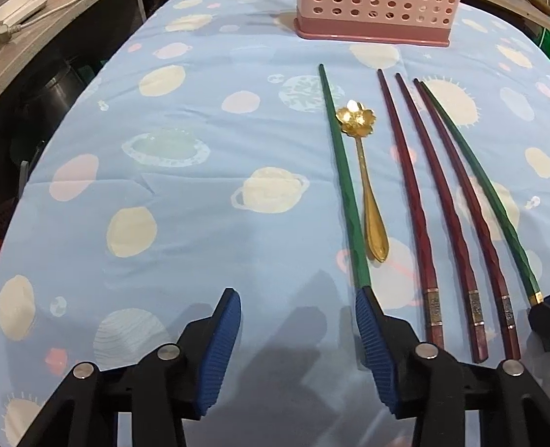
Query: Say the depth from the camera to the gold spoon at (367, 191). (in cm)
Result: 17.7
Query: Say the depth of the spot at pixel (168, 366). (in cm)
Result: 7.2
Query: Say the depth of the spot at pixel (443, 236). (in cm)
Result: 15.9
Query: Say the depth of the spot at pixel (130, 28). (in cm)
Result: 54.0
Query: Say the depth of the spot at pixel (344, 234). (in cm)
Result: 16.4
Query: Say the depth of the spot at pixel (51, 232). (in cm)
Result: 17.2
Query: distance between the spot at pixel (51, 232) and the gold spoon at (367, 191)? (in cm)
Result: 21.8
